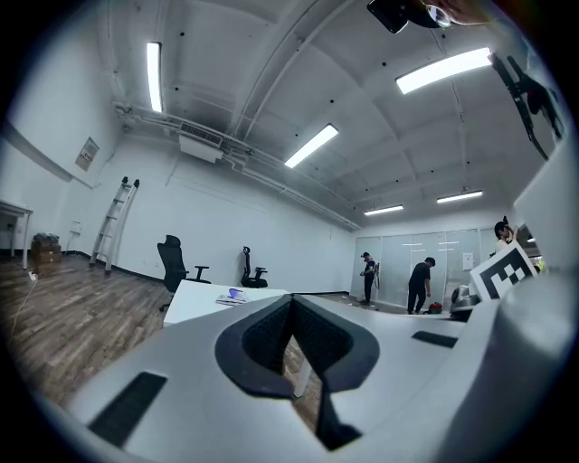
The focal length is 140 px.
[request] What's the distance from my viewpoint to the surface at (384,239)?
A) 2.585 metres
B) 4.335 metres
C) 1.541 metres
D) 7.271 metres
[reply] B
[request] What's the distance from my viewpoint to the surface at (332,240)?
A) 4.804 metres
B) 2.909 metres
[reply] A
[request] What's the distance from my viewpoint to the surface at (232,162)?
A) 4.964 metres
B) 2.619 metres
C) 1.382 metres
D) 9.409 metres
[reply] B
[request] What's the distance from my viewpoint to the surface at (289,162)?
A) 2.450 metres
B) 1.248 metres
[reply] A
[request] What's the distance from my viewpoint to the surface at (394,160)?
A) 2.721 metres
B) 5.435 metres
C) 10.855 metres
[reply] A
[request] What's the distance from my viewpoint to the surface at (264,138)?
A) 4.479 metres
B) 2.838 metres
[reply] B
